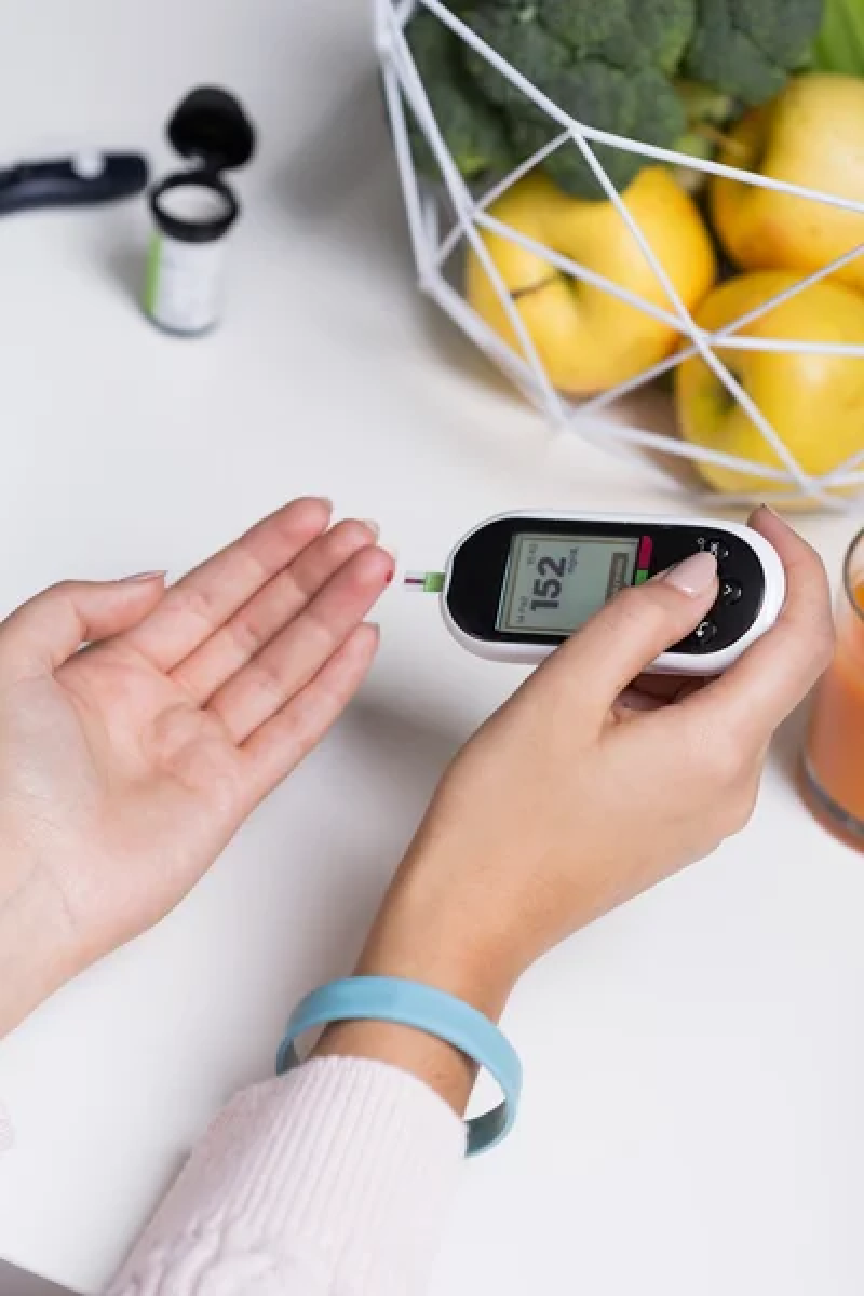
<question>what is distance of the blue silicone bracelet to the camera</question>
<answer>75.4cm.</answer>
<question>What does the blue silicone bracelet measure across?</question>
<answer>6.5cm.</answer>
